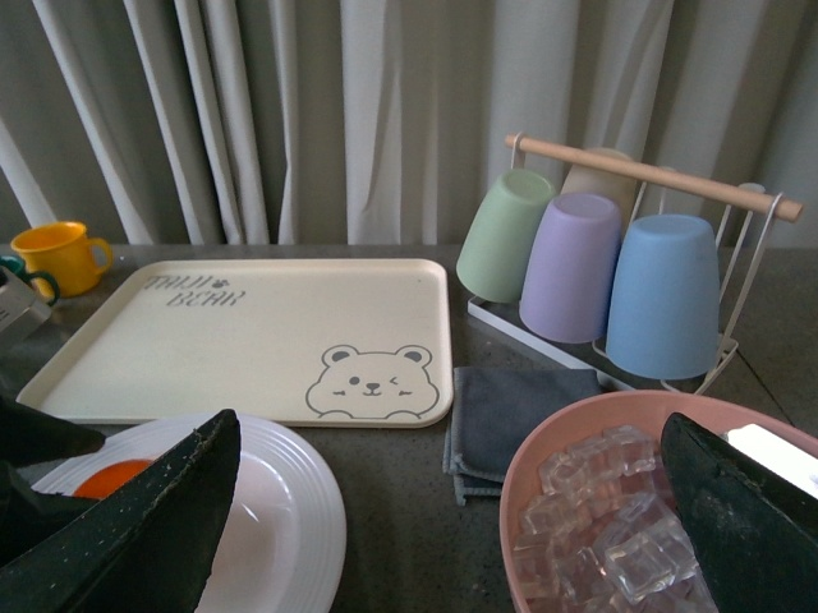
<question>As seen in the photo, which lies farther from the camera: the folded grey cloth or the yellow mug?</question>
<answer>the yellow mug</answer>
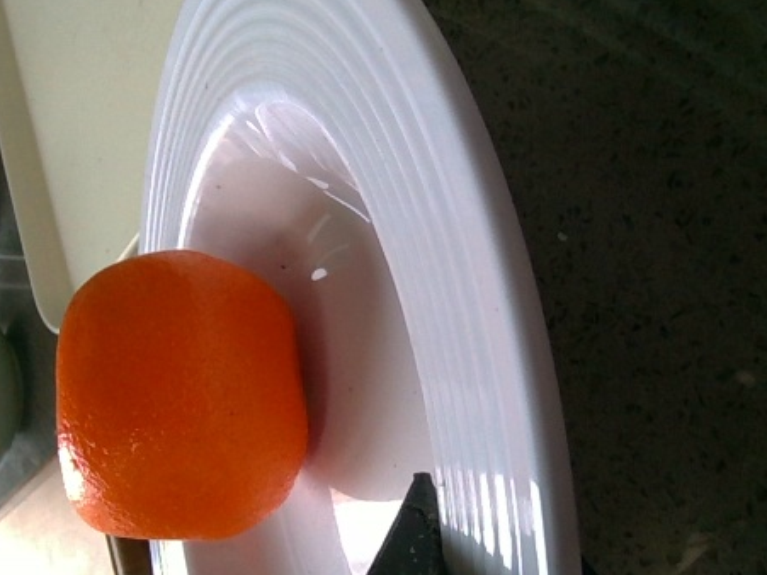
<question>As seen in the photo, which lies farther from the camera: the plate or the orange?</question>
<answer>the orange</answer>
